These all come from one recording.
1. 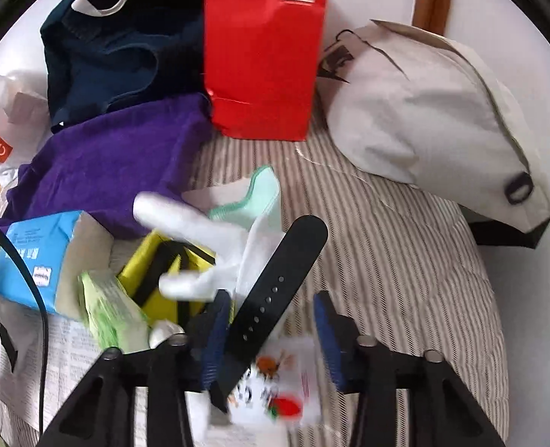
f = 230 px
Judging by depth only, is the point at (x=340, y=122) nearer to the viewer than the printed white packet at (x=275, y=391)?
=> No.
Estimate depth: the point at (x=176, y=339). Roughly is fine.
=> Roughly 0.07m from the viewpoint.
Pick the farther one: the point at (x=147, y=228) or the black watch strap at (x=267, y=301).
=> Looks like the point at (x=147, y=228).
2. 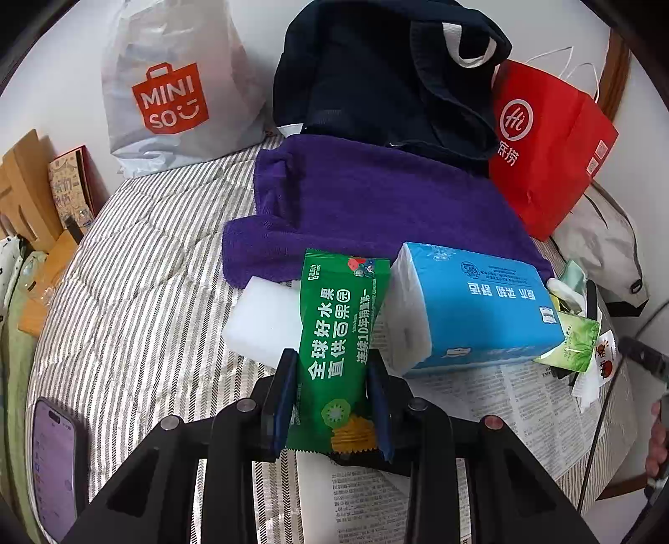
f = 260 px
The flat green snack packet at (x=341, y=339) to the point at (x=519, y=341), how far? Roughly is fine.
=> ~0.14m
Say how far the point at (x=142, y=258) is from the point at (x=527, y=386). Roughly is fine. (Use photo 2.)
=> Just about 0.40m.
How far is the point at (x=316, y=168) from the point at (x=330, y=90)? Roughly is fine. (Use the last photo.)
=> I get 0.16m.
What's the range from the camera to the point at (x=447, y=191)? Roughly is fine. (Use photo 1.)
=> Maybe 0.18m.
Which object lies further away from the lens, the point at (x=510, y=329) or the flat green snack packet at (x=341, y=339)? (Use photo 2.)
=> Farther: the point at (x=510, y=329)
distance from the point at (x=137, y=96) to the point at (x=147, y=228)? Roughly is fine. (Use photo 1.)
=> Best guess: 0.22m.
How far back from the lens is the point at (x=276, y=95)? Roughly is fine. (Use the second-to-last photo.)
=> 0.22m or so.
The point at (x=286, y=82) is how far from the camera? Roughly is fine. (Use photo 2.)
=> It's about 0.29m away.
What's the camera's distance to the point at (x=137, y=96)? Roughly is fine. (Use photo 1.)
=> 0.26m from the camera.
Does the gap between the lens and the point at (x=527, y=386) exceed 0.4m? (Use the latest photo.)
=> No.
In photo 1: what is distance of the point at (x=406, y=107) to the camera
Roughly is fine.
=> Estimated at 0.16m.
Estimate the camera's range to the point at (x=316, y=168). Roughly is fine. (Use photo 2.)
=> That's 0.31m.
